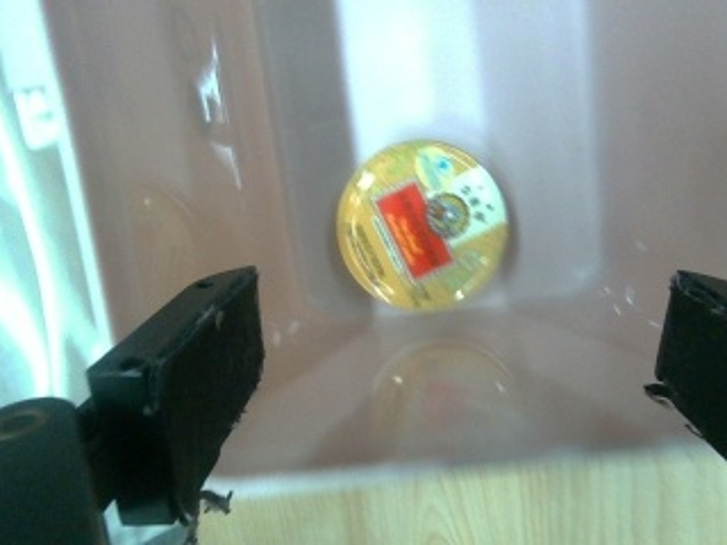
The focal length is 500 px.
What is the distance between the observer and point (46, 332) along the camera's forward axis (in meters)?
0.253

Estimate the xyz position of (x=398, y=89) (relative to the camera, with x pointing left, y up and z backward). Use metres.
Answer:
(-0.016, 0.080, -0.216)

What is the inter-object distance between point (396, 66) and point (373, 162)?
0.144 ft

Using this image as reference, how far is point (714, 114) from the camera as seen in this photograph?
199 millimetres

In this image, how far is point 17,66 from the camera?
221 mm

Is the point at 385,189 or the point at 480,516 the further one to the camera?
the point at 480,516

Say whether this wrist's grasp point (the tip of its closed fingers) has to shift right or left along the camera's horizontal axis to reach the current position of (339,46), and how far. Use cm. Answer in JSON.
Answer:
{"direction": "left", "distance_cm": 3.0}

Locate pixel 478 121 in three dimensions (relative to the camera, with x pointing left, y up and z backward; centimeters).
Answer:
(-5.1, 6.7, -21.4)

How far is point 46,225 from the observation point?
240 mm

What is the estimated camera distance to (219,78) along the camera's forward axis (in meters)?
0.225

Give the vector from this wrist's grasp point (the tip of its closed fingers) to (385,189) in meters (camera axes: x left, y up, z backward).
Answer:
(0.010, 0.042, -0.100)

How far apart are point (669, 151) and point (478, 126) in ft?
0.278

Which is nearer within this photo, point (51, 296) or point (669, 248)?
point (669, 248)

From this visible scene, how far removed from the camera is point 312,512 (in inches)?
10.19

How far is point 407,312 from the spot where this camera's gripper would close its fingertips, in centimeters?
12.0

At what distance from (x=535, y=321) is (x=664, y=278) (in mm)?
63

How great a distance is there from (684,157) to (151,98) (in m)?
0.238

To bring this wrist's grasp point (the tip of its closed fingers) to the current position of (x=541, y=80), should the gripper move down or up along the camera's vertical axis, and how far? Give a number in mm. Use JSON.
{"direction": "up", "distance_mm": 90}

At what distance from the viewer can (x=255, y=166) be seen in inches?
9.10

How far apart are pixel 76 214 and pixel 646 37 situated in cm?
26.1

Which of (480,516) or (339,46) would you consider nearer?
(339,46)

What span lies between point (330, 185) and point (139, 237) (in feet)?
0.304

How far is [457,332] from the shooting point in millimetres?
226

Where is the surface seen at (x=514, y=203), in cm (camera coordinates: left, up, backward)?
(-6.8, 3.1, -21.7)

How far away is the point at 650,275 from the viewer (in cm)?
21.4
